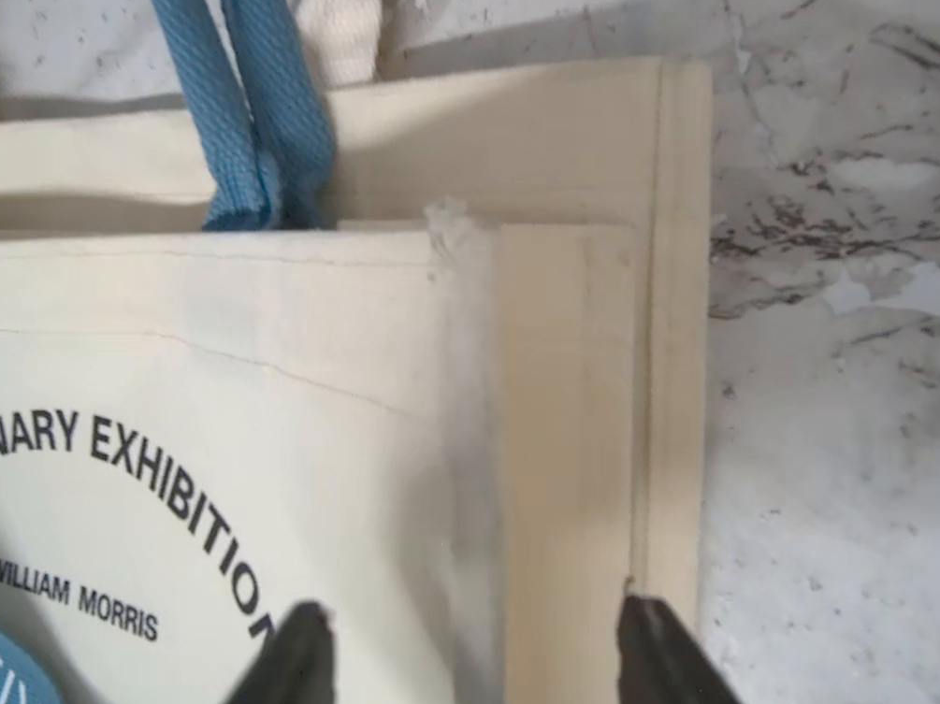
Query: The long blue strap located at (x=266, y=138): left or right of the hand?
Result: left
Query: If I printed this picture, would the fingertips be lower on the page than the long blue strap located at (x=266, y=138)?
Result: yes
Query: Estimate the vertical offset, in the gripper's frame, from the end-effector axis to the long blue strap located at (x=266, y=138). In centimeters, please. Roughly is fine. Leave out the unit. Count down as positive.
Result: -5
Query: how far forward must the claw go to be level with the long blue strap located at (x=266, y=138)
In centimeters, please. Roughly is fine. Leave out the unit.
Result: 9
